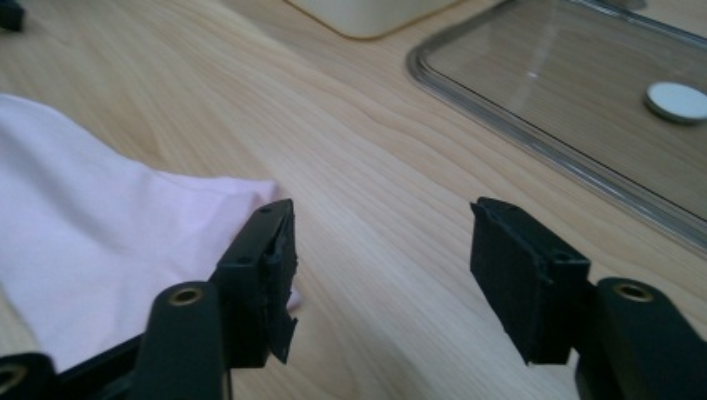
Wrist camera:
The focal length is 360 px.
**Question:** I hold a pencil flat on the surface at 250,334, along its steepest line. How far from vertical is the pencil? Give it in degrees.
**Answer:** 42

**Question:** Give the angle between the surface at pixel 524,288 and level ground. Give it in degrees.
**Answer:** 90

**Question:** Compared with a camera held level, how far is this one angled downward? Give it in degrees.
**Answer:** 52

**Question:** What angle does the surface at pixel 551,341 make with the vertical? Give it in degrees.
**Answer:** 32

